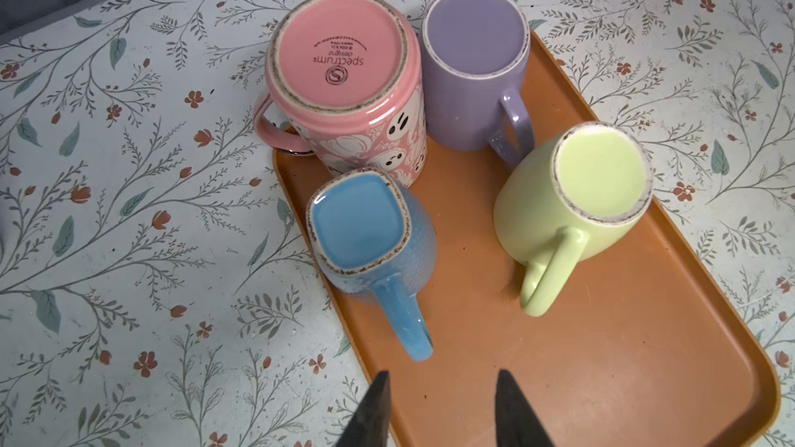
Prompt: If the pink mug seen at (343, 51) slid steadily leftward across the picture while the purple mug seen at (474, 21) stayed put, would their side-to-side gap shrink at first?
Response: no

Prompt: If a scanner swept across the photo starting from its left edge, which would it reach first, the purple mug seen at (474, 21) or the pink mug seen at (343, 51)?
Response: the pink mug

